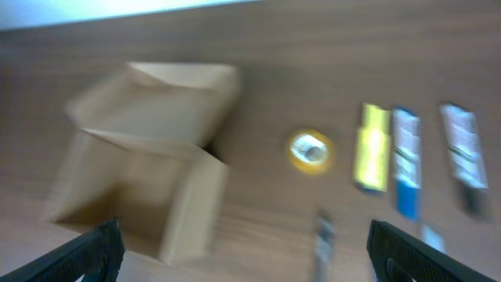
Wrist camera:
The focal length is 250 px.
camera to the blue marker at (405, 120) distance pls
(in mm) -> 343
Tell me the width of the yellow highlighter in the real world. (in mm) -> 40
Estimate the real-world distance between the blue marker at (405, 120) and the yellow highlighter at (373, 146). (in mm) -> 60
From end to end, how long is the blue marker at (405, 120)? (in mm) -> 145
